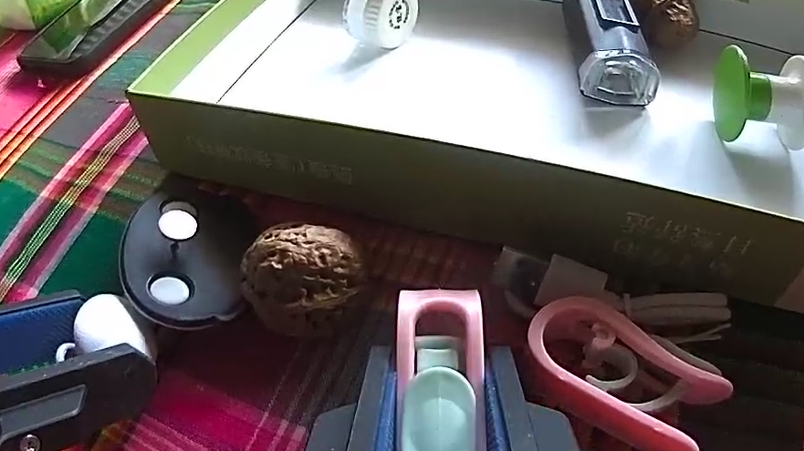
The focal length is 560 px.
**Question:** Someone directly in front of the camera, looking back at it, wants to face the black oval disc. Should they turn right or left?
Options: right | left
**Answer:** right

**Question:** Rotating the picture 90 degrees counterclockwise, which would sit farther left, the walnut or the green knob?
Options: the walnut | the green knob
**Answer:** the green knob

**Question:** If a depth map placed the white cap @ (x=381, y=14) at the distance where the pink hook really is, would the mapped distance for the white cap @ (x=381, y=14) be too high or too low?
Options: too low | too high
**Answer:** too low

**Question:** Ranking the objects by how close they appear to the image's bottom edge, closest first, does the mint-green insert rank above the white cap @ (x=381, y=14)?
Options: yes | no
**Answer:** yes

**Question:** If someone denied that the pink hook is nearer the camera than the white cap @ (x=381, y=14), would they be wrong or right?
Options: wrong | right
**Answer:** wrong

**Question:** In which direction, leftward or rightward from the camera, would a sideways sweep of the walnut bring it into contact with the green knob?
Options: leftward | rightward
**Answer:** rightward

